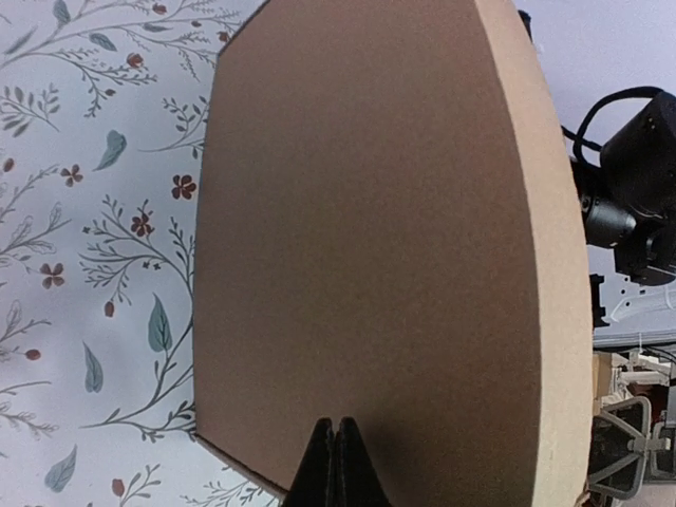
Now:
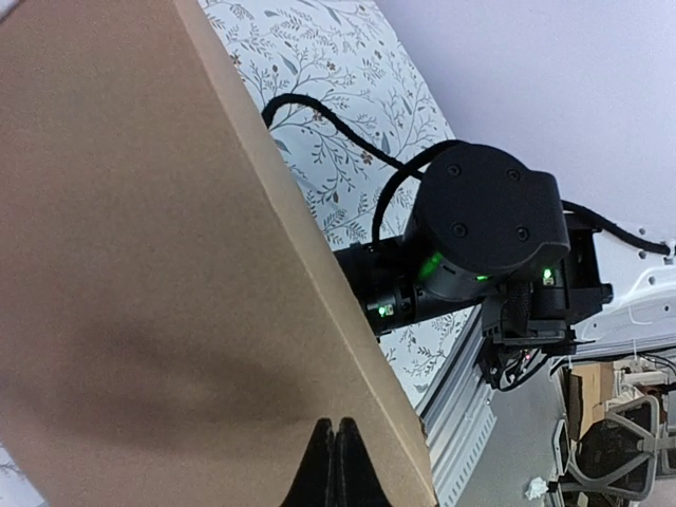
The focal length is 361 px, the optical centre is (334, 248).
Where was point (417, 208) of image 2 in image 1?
moved
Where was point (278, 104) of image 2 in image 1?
hidden
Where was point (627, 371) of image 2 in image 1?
[624, 369]
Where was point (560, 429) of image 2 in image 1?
hidden
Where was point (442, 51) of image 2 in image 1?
hidden
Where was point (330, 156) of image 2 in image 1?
hidden
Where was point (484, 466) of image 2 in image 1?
hidden
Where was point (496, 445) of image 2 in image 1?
hidden
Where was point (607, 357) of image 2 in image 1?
[613, 348]
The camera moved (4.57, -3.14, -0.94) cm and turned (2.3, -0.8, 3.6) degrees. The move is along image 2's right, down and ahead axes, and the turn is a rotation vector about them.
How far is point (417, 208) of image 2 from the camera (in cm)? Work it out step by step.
Same point in image 1: it moved, so can't triangulate
Depth ≈ 13.8 cm
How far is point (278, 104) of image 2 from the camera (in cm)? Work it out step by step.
Same point in image 1: hidden, so can't triangulate
Depth ≈ 33.4 cm
